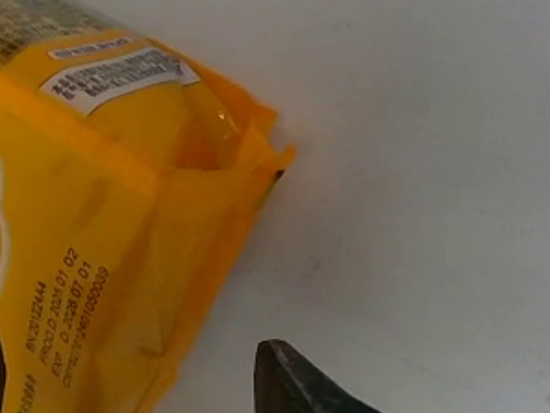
**Question:** Estimate the distance between the camera and the surface at (452, 43). I need it in cm.
**Answer:** 17.1

**Question:** How much farther into the scene does the surface at (237, 339) lie than the surface at (104, 269) (cm)?
**Answer:** 7.1

**Question:** What's the depth of the surface at (339, 323) in this frame (cm)?
**Answer:** 19.3

**Question:** Distance from the surface at (491, 349) to the surface at (452, 43) (cm)?
**Answer:** 7.1

**Question:** Quick one: depth of the surface at (491, 349) (cm)?
**Answer:** 18.0

**Question:** Where along the depth axis is the surface at (0, 213), counting from the camera (cm)?
**Answer:** 14.2

